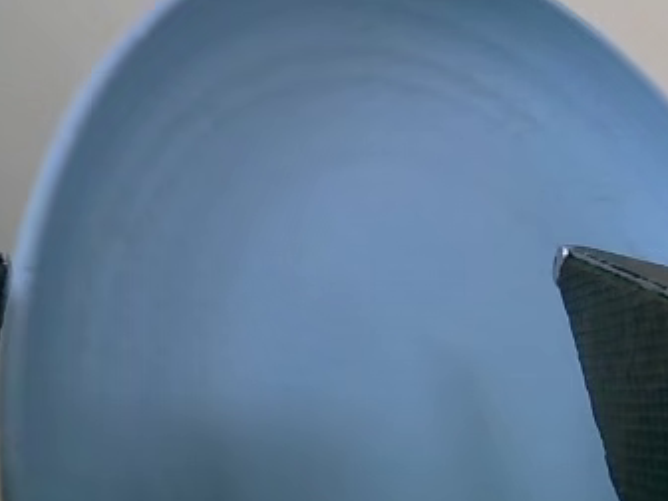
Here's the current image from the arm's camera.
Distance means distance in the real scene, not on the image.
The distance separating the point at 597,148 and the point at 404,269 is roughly 2.6 inches.
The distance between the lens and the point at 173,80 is 5.1 inches.
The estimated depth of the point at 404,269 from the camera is 5.8 inches.
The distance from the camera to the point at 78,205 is 4.2 inches.
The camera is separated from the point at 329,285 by 5.4 inches.
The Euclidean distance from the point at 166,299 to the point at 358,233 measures 1.6 inches.
